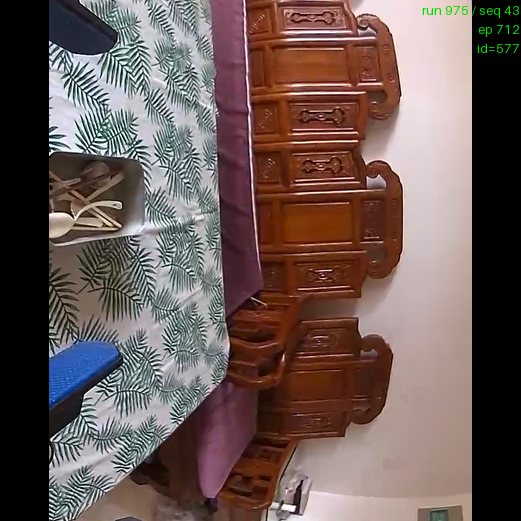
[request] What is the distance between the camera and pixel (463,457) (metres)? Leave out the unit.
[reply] 1.65
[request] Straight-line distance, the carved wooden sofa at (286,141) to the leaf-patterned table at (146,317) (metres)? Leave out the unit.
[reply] 1.08
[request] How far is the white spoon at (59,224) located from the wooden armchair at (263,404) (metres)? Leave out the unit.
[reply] 1.57
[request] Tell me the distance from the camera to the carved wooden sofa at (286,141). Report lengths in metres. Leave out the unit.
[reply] 1.49
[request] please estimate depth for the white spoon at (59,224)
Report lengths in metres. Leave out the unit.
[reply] 0.40
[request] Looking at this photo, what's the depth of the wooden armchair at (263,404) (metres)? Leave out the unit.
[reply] 1.74
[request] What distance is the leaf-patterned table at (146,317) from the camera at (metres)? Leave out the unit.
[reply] 0.67
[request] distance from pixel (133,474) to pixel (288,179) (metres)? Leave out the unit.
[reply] 1.51
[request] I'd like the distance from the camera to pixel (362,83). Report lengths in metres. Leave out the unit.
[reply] 1.41
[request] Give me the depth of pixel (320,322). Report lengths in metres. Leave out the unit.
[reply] 1.65
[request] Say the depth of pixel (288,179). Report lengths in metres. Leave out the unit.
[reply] 1.53
